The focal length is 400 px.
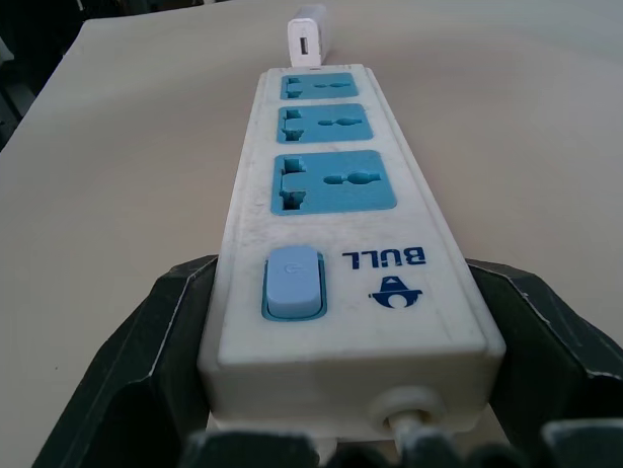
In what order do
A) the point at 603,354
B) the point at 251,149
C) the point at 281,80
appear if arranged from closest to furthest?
the point at 603,354, the point at 251,149, the point at 281,80

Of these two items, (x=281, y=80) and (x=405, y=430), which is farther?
(x=281, y=80)

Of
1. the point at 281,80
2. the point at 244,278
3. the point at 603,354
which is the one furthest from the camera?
the point at 281,80

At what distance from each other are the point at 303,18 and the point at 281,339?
0.767ft

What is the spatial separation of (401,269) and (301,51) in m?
0.217

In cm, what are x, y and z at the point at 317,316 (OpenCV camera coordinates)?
(0.1, 1.5, 7.4)

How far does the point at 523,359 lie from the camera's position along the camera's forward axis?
6.6 cm

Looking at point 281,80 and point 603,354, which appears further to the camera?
point 281,80

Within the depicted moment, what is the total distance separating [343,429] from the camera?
7.6 cm

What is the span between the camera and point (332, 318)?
0.240 ft

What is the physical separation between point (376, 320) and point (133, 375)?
41 mm

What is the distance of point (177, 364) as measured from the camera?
62mm

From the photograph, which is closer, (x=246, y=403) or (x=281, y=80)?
(x=246, y=403)

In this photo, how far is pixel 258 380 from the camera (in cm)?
6.9

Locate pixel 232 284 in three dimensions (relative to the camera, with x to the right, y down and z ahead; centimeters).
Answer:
(-1.6, 1.0, 8.1)

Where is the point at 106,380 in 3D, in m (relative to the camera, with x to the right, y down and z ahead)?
(-0.030, 0.021, 0.057)

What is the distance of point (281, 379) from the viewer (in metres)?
0.069

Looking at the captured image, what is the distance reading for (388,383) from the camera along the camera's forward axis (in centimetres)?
7.1

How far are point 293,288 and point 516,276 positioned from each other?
41 mm

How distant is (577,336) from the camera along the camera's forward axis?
0.198ft

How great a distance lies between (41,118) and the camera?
0.895 feet

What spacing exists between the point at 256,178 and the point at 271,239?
0.030 meters

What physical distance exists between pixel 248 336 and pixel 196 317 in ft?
0.034
